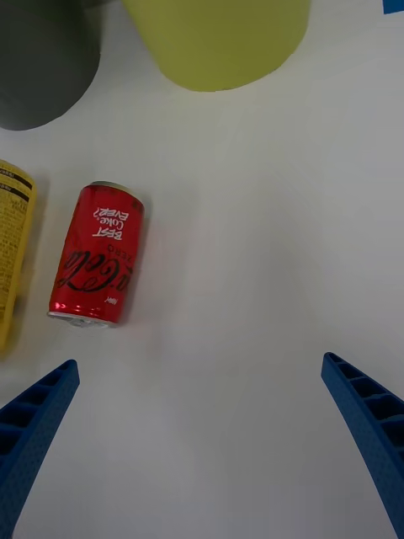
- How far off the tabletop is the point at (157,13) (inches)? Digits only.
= 3.2
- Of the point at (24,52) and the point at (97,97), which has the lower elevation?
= point at (97,97)
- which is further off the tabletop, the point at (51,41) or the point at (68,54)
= point at (51,41)
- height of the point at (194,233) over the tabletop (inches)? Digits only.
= 0.0
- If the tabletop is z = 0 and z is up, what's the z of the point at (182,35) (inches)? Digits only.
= 2.5
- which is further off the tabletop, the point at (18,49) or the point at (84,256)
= point at (18,49)
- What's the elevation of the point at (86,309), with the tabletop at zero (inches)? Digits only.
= 1.9
